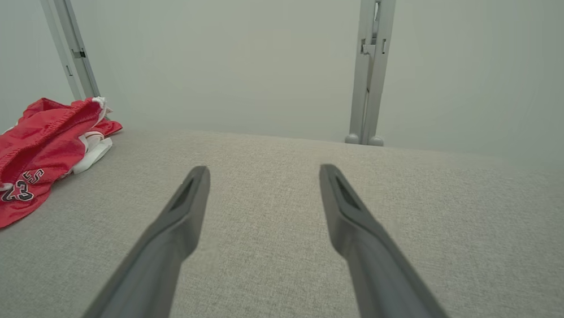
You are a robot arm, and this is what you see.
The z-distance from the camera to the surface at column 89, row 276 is 25.7 centimeters.
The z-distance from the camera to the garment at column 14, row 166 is 33.4 centimeters.
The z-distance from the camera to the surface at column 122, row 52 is 93.4 centimeters.
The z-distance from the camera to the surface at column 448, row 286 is 24.8 centimeters.
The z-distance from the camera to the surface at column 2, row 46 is 67.3 centimeters.
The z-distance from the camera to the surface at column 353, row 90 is 79.4 centimeters.
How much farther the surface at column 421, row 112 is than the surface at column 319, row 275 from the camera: 51.4 centimeters.
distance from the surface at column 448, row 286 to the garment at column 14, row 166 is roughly 51.4 centimeters
